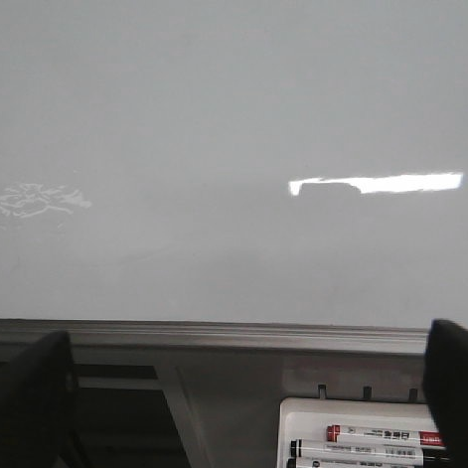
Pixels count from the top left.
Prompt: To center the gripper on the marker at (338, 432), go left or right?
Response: right

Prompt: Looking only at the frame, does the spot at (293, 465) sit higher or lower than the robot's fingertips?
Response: In the frame, the spot at (293, 465) appears lower than the robot's fingertips.

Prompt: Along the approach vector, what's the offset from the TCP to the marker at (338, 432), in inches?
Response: Around 9.7 in to go.

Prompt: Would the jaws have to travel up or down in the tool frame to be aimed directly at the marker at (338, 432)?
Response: The gripper should go down.

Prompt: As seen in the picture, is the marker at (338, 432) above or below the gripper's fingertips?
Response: In the picture, the marker at (338, 432) is below the gripper's fingertips.

